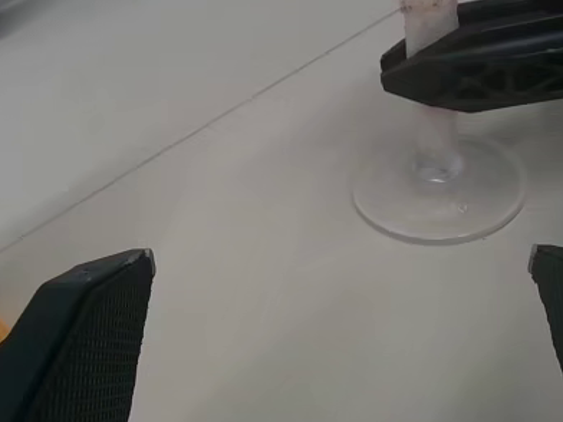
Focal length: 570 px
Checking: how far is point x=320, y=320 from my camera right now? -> 19.2 centimeters from the camera.
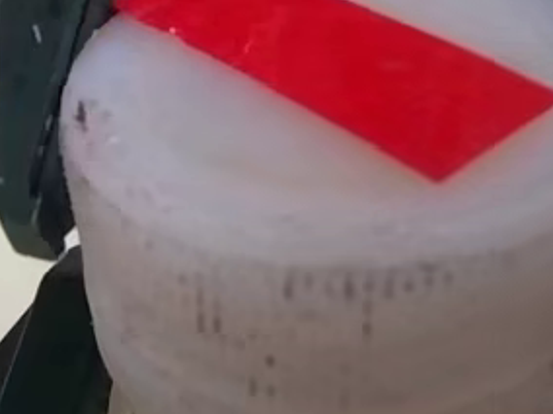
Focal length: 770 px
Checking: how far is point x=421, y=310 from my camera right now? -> 5.3 centimeters from the camera.
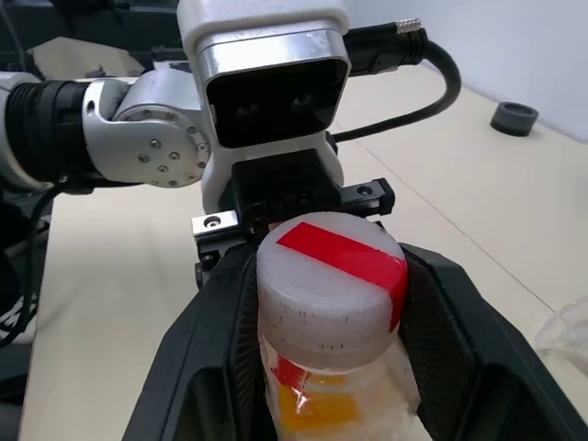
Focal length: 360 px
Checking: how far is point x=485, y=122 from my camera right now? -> 63.5 centimeters from the camera.
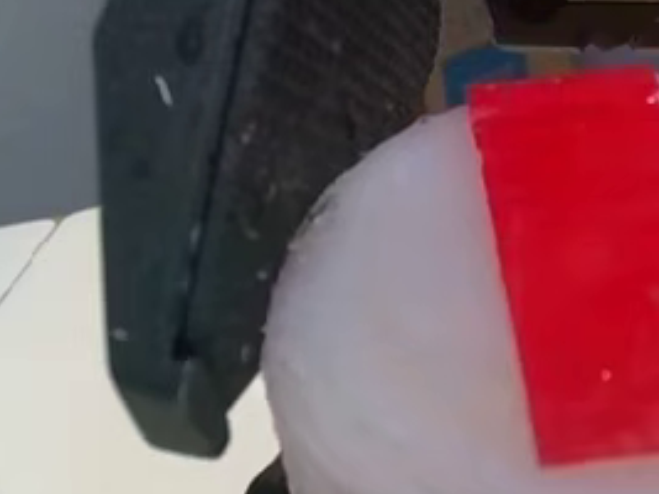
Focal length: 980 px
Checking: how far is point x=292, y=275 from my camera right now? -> 6.1 centimeters from the camera.
